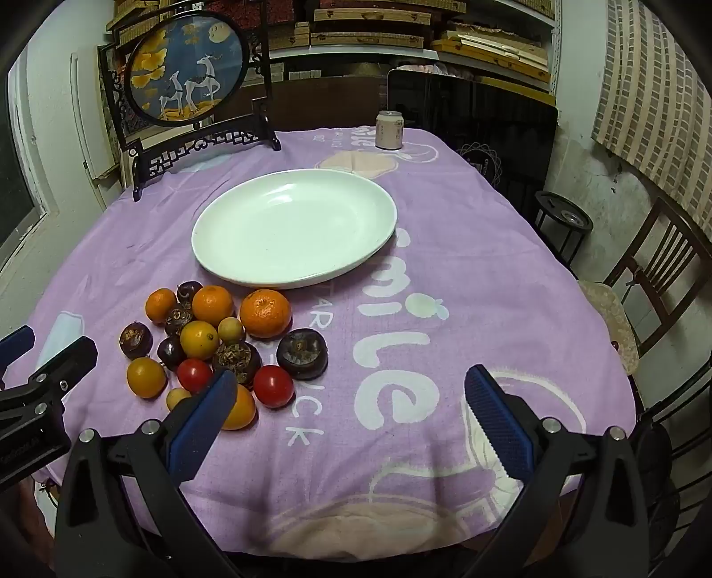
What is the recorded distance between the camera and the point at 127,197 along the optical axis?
19.03 inches

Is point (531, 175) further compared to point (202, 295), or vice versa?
point (531, 175)

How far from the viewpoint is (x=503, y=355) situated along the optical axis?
0.695ft

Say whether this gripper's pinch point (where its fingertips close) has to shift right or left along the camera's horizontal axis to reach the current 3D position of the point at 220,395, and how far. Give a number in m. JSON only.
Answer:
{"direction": "left", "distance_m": 0.052}

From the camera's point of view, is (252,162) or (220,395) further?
(252,162)

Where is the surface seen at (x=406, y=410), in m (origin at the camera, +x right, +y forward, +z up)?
(0.041, 0.187, -0.089)

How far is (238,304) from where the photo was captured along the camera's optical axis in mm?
258

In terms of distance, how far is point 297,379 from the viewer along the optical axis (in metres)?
0.209

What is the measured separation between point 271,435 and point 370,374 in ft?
0.297

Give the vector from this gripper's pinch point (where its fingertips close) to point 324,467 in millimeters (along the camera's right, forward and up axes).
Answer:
(-20, 26, -82)

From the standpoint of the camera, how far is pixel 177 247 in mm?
323

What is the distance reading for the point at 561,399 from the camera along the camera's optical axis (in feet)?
0.571

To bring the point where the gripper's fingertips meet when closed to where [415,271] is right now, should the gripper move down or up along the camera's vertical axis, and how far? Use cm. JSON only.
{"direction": "up", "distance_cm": 5.7}

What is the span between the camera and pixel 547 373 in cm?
19.4

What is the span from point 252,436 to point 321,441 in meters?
0.051

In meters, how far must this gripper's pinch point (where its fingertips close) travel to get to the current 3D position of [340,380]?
0.087

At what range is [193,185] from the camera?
0.477 meters

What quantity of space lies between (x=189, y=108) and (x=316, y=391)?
66.9 centimetres

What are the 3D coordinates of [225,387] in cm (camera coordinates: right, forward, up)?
(-5.1, 9.7, -3.9)

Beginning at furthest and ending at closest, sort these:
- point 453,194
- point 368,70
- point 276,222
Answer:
point 368,70 → point 453,194 → point 276,222

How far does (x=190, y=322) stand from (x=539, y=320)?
0.344 meters

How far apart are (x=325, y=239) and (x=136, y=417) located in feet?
0.917

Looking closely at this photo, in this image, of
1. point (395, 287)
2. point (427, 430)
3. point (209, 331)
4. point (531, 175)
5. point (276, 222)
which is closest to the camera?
point (427, 430)

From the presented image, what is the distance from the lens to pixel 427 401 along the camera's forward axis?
0.191 meters

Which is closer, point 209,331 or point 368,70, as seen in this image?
point 209,331

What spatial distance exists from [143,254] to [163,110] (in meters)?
0.402

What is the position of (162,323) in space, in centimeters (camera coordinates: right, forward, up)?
(-19.9, 23.7, -3.5)
